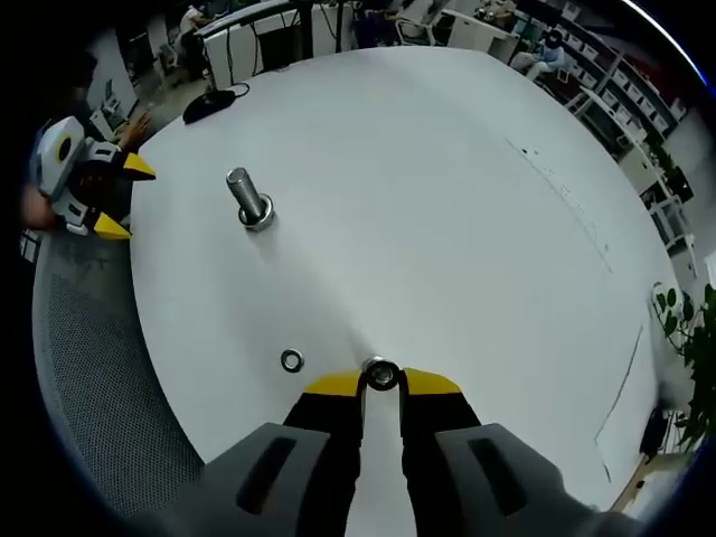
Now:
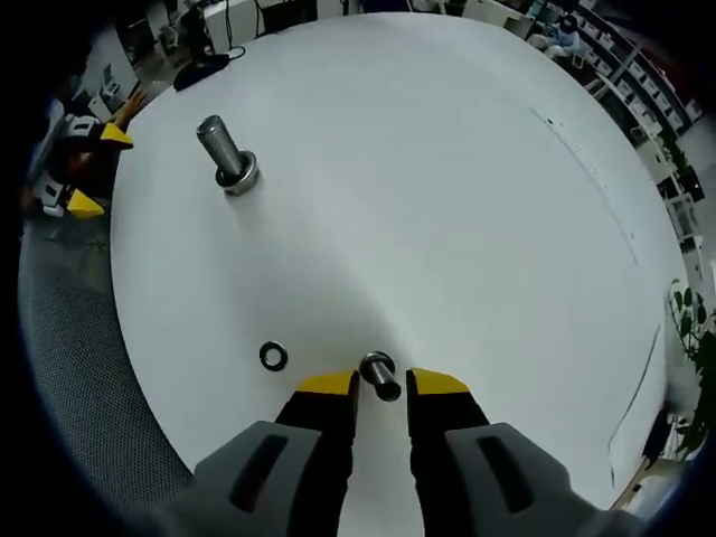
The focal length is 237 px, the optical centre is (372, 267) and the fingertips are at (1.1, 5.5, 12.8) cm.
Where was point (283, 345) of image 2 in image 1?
[299, 352]
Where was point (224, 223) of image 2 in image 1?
[244, 253]
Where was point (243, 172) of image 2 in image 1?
[263, 214]
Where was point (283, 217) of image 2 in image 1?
[297, 251]
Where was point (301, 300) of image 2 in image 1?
[312, 316]
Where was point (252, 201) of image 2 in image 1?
[270, 237]
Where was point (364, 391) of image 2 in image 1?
[369, 391]
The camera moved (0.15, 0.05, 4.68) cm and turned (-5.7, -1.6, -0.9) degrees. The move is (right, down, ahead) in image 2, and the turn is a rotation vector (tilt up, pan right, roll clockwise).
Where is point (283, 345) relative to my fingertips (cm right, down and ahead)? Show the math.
In image 1: (299, 352)
Lens distortion: small
Without the rotation = (299, 352) rotated by (5.7, 1.6, 0.9) degrees = (307, 325)
Shift in x = 307 - 283 = 24 px
Pixels from centre = 307 - 372 = -65 px
Depth = (focal length * move right - pixels from centre * move ahead) / shift = (237 * 0.15 - (-65) * 4.68) / 24 = (35.55 - (-304.2)) / 24 = 339.75 / 24 = 14.2 cm
Right of the camera ~ -5.8 cm
Down from the camera ~ 5.2 cm
From the fingertips = (right, down, depth) - fingertips = (-5.8, 5.2, 14.2) - (1.1, 5.5, 12.8) = (-6.9, -0.3, 1.4) cm
Between the fingers? no
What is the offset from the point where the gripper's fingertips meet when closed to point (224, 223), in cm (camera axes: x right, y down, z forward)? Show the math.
In image 1: (244, 253)
Lens distortion: too large to triangulate
Depth ~ 15.5 cm
Right of the camera ~ -11.5 cm
Down from the camera ~ -3.4 cm
From the fingertips = (right, down, depth) - fingertips = (-11.5, -3.4, 15.5) - (1.1, 5.5, 12.8) = (-12.6, -8.9, 2.7) cm
Between the fingers? no
